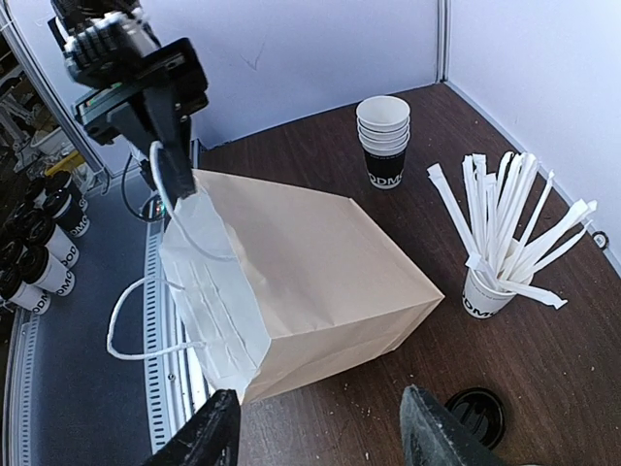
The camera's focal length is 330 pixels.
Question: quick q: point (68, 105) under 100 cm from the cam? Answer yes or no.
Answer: yes

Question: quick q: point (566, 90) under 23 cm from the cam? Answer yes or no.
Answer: no

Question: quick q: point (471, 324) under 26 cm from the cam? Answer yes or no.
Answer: no

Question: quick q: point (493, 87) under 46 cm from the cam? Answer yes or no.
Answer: no

